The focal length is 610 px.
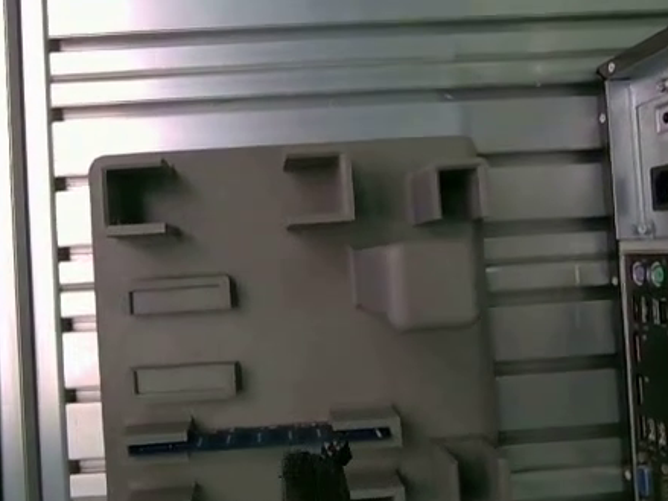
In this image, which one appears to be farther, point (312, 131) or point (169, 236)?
point (312, 131)

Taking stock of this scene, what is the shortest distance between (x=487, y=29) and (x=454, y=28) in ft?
0.064

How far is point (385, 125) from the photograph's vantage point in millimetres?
348

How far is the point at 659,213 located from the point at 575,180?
47 mm

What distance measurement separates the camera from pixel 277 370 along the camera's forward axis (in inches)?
13.09

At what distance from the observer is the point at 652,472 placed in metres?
0.334

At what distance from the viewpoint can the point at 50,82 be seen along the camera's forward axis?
328 millimetres

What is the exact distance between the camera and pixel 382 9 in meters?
0.350

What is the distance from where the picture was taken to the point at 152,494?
31.5cm

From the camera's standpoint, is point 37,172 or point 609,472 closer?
point 37,172

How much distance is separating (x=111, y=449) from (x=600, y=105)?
34.0 cm

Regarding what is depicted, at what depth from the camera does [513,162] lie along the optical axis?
0.359 metres

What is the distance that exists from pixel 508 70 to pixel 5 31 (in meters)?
0.291

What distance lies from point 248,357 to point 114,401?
7.7 centimetres

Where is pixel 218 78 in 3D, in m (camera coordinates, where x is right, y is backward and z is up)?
(-0.066, -0.339, 0.098)

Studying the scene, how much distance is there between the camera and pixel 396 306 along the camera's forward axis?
0.666ft

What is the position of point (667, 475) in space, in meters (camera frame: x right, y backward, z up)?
(0.169, -0.323, -0.114)

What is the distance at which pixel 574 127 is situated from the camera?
1.188 feet

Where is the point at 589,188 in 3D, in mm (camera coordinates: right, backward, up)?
(147, -363, 36)

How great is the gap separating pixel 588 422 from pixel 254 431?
7.52 inches

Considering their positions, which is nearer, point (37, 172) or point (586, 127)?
point (37, 172)
